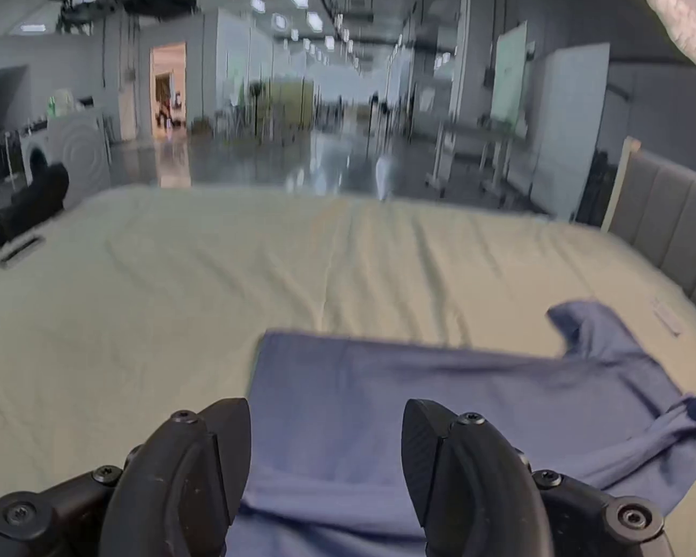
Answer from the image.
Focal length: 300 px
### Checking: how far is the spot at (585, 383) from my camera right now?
339 millimeters.

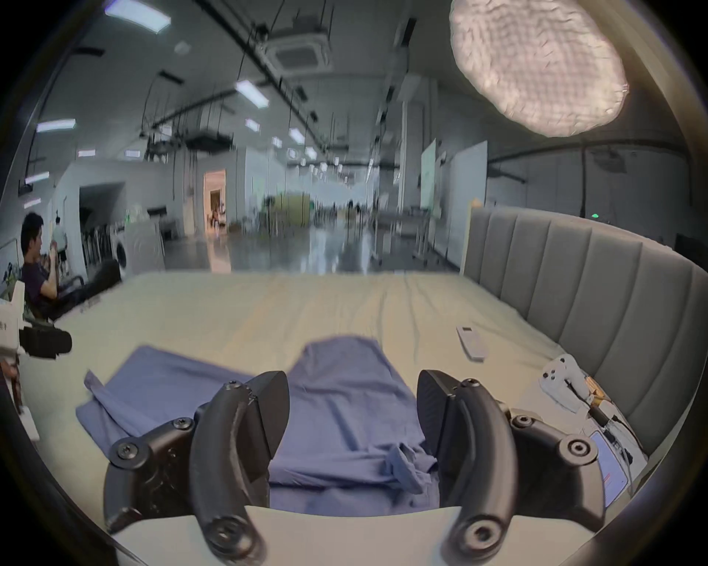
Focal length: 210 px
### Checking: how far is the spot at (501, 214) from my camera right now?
663 millimeters.

